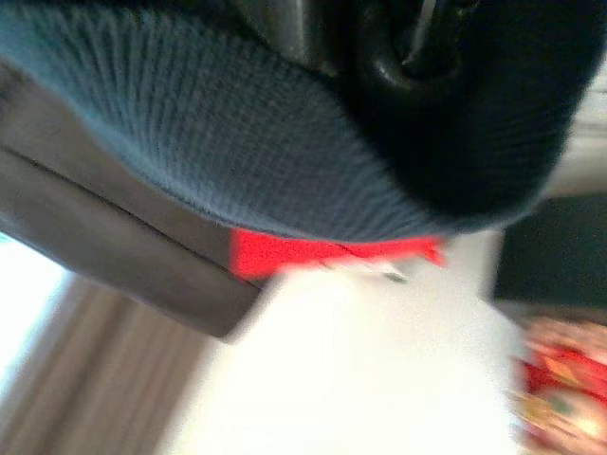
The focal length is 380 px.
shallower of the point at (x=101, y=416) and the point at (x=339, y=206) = point at (x=339, y=206)
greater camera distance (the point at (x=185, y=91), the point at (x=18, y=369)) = point at (x=18, y=369)
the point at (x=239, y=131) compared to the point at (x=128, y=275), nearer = point at (x=239, y=131)
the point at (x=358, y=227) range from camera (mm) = 74
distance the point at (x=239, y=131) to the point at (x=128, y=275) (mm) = 909
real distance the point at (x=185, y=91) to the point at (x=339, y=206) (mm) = 34
